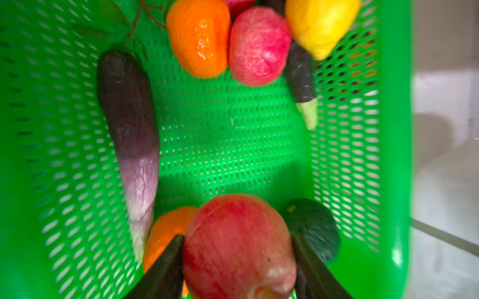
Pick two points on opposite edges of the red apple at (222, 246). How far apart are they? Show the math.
Real size ≈ 5.0 cm
Edges: (184, 246), (292, 246)
Apparent size = 292 − 184 = 108 px
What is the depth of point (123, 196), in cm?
15.7
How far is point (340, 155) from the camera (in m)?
0.17
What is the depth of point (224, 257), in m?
0.07
